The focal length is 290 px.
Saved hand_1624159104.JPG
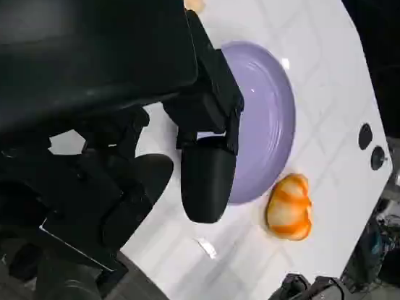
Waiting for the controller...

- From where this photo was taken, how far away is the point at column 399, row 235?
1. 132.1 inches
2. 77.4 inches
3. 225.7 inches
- 2
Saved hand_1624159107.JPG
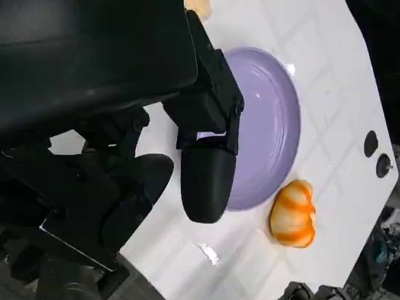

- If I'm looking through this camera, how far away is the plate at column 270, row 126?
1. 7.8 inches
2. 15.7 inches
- 2
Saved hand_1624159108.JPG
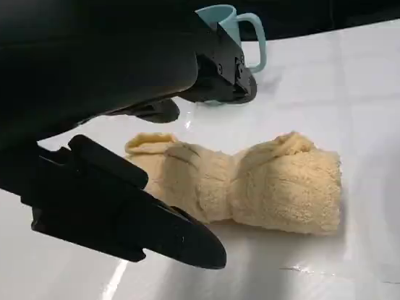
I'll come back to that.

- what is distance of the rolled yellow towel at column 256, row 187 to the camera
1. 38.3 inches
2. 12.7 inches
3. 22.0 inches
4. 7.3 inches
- 4
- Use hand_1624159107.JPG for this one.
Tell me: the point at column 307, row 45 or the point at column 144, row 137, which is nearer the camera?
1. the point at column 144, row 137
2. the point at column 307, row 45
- 1
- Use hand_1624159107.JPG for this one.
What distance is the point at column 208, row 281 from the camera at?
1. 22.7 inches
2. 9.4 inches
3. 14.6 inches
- 3
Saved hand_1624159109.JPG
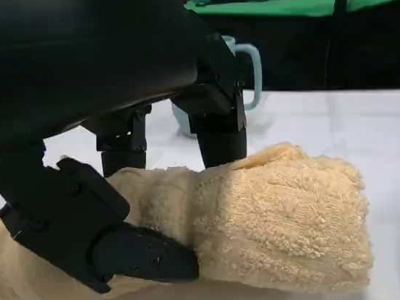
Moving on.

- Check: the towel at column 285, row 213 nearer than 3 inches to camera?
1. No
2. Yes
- 1
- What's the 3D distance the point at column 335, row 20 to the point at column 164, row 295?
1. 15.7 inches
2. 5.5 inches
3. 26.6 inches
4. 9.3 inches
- 3
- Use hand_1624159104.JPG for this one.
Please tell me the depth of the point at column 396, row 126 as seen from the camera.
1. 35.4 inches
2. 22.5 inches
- 1
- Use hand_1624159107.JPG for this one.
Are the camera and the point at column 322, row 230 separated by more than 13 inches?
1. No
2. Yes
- 2
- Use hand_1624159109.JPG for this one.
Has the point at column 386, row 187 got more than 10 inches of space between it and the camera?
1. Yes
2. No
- 2
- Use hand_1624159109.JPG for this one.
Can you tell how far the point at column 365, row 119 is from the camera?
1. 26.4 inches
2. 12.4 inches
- 2
